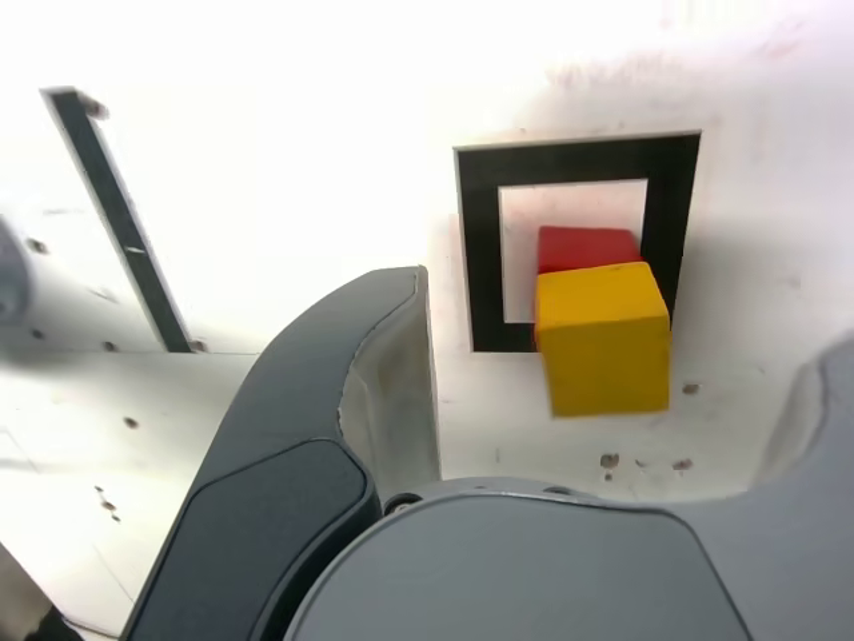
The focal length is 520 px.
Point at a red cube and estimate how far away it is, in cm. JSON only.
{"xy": [565, 247], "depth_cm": 21.9}
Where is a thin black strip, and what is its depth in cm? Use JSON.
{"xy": [87, 150], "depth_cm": 25.4}
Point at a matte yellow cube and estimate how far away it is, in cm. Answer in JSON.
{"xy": [603, 321], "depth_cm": 17.2}
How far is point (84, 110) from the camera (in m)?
0.243
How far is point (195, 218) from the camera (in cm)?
26.4
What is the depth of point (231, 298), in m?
0.288
